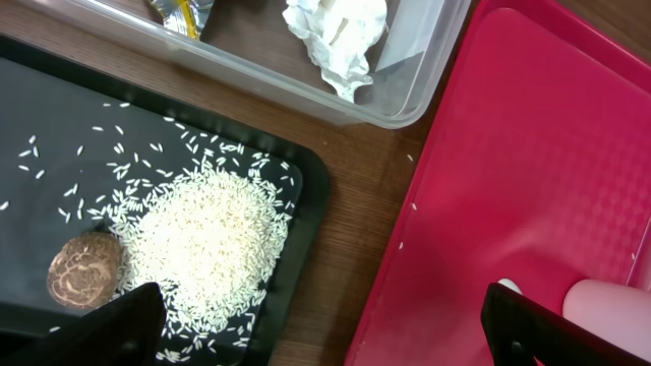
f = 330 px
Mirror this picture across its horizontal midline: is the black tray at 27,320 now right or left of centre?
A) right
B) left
B
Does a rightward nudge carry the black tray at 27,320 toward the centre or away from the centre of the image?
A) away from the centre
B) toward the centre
B
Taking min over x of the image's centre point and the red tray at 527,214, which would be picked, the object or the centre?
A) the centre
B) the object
A
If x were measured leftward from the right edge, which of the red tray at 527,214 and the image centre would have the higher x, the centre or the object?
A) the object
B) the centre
B
